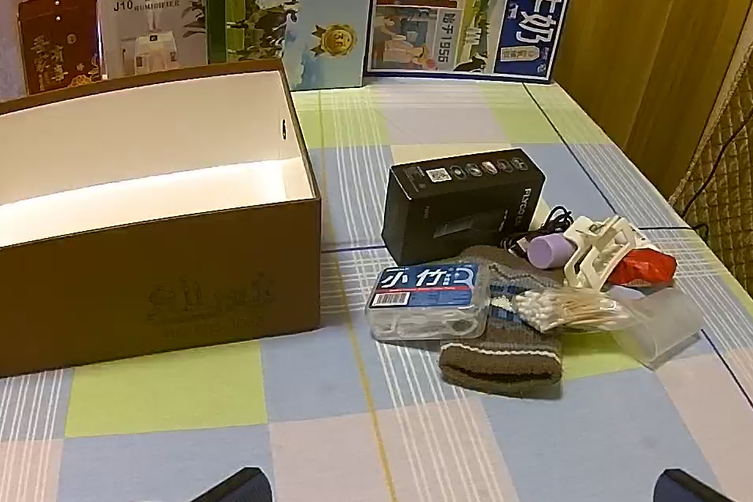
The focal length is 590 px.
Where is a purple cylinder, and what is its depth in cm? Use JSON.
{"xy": [550, 252], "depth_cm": 49.1}
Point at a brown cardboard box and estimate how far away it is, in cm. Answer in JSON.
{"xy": [105, 263], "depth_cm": 31.6}
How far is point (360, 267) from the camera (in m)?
0.489
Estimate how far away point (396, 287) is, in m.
0.429
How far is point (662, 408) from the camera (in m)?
0.429
